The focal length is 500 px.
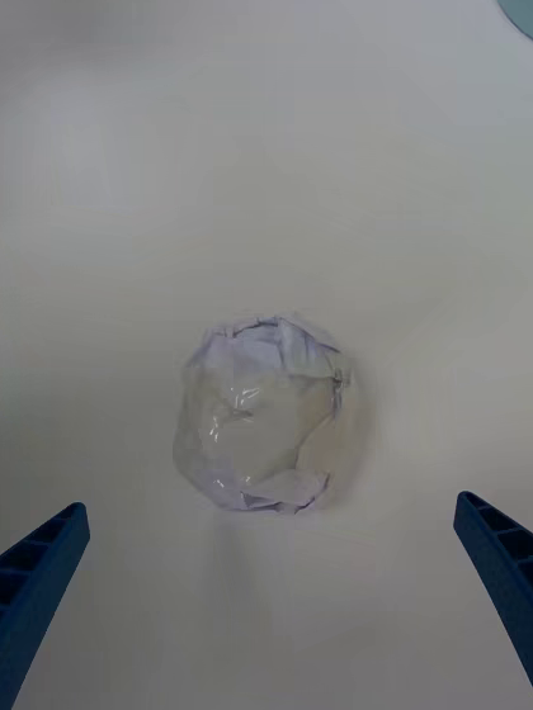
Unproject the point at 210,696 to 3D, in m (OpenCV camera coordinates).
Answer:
(-0.024, 0.143, 0.202)

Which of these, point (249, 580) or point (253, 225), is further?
point (253, 225)

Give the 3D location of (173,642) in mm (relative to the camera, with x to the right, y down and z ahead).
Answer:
(-40, 125, 210)

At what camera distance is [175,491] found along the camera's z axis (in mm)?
231

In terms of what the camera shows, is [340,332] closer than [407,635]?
No

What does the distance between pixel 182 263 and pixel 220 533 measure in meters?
0.140

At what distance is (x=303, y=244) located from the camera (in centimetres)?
26.6

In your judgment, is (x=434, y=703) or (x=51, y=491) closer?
(x=434, y=703)

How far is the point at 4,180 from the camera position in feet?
0.984

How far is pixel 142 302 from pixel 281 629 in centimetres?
17.1

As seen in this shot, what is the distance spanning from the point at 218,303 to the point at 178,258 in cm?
3.6

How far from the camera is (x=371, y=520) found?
0.717 feet

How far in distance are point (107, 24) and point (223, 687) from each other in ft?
1.282

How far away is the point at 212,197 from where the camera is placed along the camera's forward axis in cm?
28.1

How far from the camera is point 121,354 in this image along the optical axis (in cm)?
25.6

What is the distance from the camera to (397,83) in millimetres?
294

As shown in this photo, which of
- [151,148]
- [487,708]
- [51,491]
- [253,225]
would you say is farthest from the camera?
[151,148]

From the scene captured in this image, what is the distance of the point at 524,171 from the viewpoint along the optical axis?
10.49 inches

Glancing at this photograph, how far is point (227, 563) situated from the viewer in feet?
0.717

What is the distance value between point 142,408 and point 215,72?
212 millimetres

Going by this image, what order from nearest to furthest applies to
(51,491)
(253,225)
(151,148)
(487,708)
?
(487,708)
(51,491)
(253,225)
(151,148)

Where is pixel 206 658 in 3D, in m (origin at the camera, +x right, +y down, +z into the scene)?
(-0.026, 0.130, 0.207)
